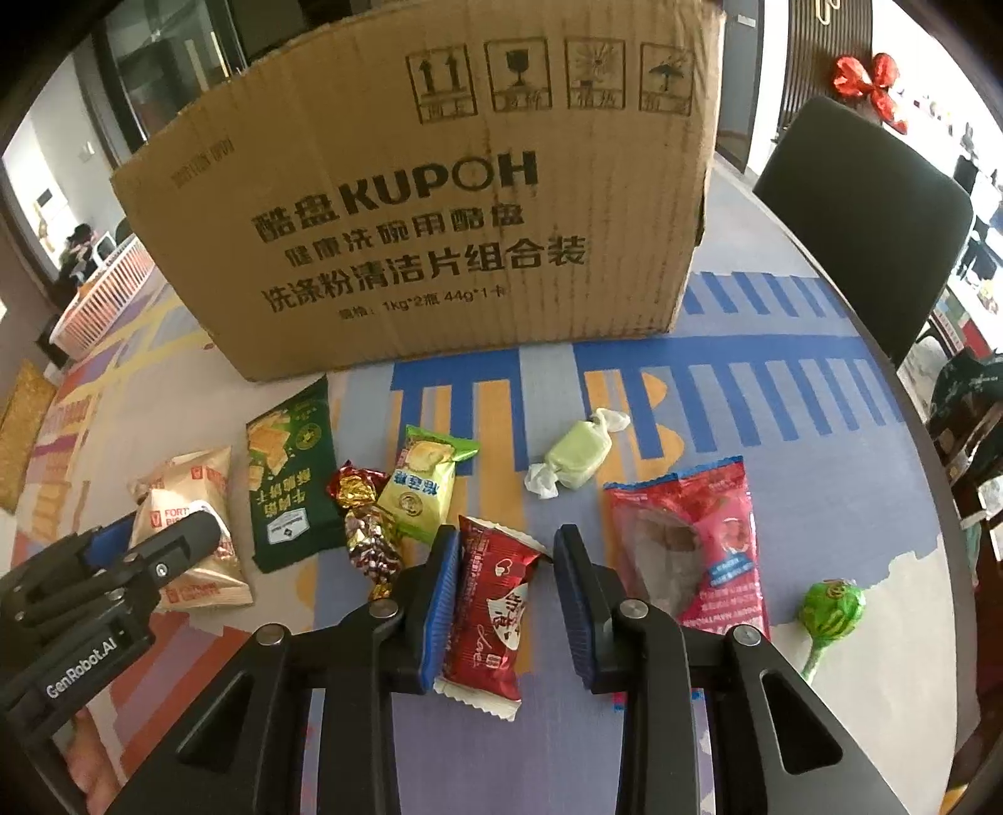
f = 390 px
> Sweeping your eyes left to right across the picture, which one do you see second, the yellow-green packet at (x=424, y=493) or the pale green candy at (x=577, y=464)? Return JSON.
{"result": "the pale green candy"}
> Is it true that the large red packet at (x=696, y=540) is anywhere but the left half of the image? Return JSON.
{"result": "yes"}
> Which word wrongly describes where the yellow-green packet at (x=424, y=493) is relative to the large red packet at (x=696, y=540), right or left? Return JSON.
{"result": "right"}
